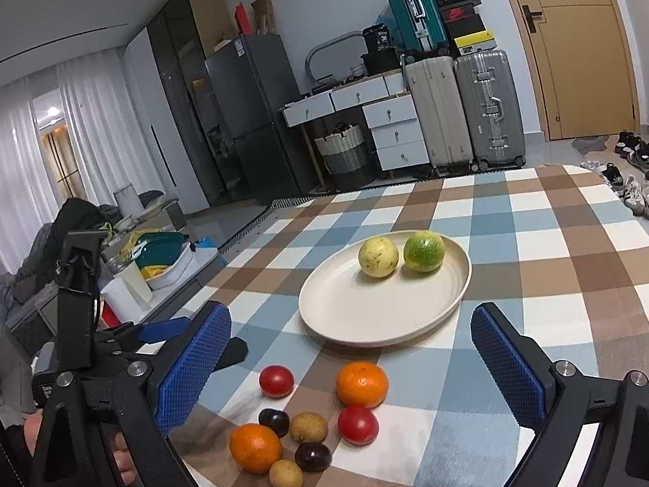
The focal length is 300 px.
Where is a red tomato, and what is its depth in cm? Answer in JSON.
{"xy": [276, 381], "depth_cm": 24.0}
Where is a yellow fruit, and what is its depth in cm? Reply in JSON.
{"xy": [377, 257], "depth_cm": 34.8}
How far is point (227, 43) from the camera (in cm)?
215.8
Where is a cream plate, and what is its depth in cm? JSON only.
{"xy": [362, 315], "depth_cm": 32.1}
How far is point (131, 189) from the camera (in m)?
1.437
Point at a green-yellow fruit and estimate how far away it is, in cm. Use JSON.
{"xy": [424, 251], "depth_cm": 33.0}
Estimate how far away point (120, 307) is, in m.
0.613
